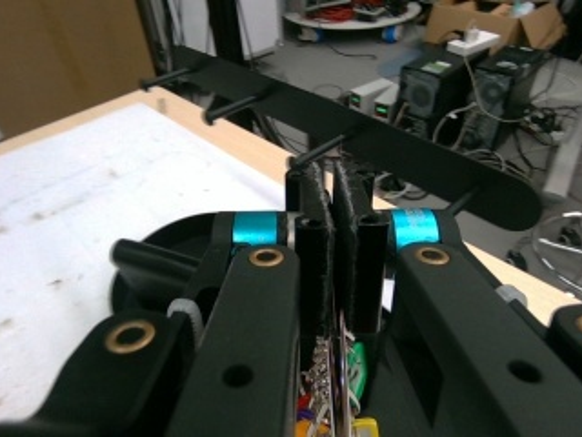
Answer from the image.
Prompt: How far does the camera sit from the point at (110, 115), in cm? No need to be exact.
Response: 64

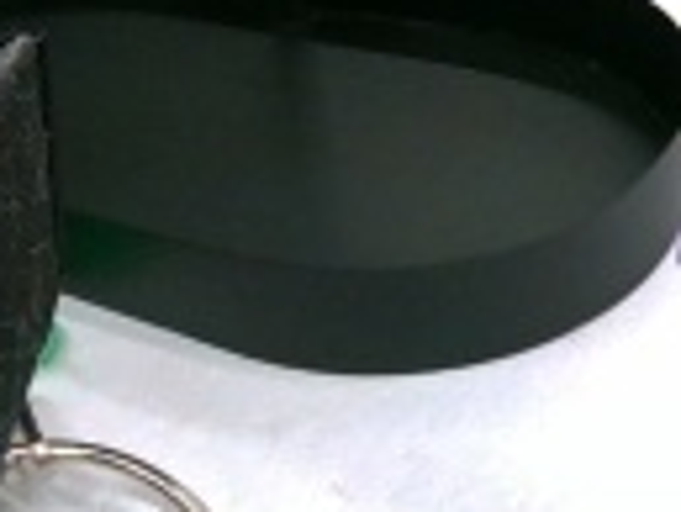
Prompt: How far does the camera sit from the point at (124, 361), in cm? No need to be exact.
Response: 26

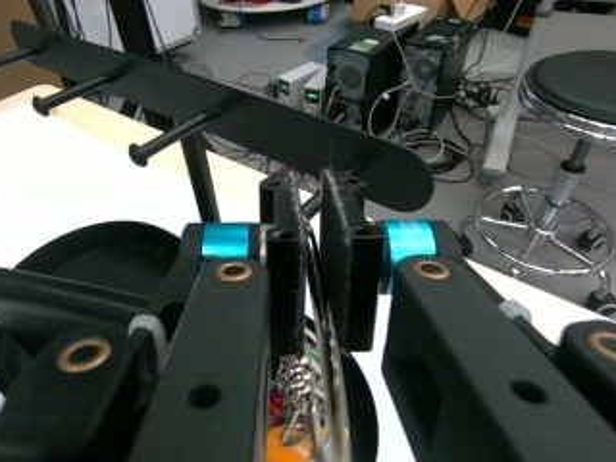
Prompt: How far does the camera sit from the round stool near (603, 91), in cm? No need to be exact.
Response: 80

